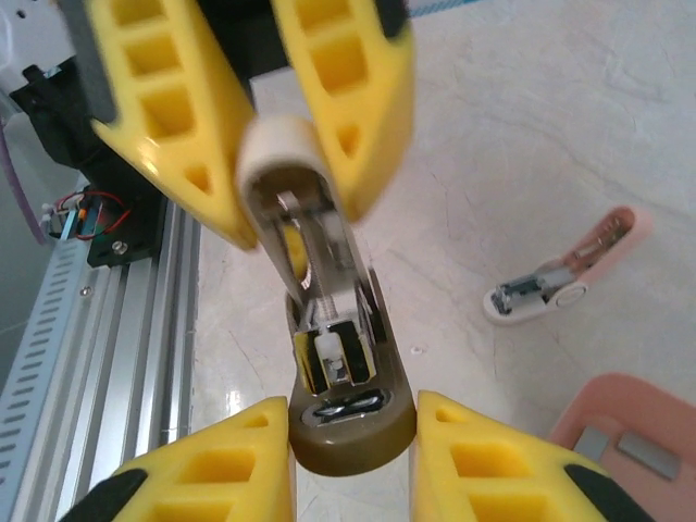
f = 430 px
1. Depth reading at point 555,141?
40.2 centimetres
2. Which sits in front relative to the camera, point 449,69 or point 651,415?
point 651,415
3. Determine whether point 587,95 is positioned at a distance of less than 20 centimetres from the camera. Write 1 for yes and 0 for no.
0
